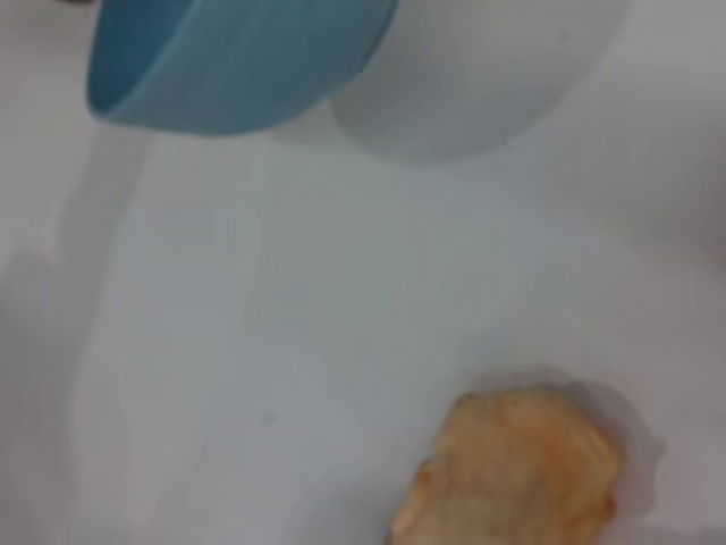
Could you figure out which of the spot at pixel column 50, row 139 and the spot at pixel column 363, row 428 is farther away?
Probably the spot at pixel column 50, row 139.
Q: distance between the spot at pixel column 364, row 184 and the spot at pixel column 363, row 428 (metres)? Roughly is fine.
Roughly 0.11 metres.
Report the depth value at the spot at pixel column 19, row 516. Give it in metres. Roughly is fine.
It's about 0.39 metres away.
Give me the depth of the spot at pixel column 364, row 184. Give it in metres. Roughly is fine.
I'd say 0.32 metres.
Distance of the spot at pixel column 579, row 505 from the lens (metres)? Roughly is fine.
Approximately 0.21 metres.
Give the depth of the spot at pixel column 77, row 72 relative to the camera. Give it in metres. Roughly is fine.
That's 0.49 metres.
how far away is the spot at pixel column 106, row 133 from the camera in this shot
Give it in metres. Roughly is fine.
Close to 0.45 metres.
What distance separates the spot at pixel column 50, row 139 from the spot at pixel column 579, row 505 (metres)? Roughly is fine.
roughly 0.43 metres
